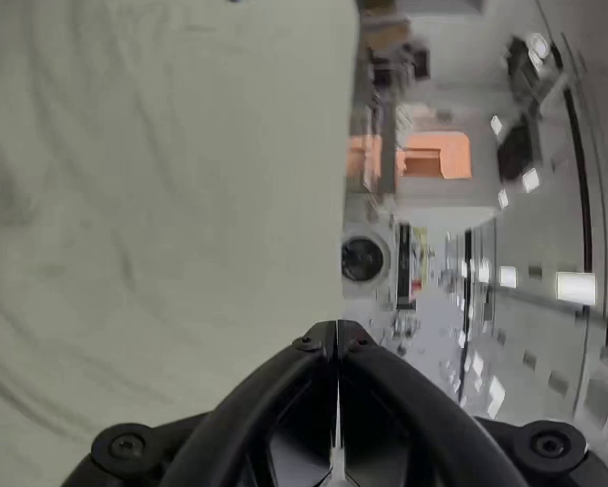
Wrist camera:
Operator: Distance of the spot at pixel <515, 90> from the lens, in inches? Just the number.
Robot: 195.4
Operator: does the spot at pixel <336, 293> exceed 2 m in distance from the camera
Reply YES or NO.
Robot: NO
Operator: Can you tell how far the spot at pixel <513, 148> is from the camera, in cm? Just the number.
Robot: 510.6
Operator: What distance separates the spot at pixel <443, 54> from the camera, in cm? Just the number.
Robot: 503.7
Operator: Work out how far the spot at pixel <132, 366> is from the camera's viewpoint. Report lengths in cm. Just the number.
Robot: 26.8
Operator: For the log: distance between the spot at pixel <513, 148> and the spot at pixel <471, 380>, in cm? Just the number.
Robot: 679.6
